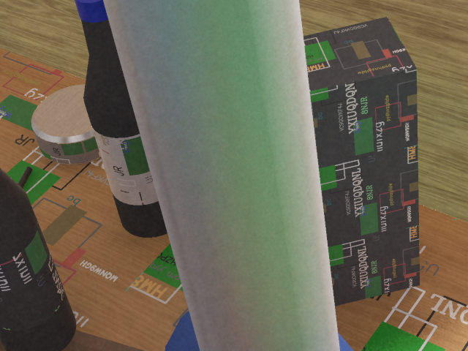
* **viewer distance to the can seen at column 65, row 128:** 931 mm.
* **range pixel column 170, row 88 to the can seen at column 65, row 128:** 549 mm.
* **measured depth of pixel column 118, row 266:** 843 mm.
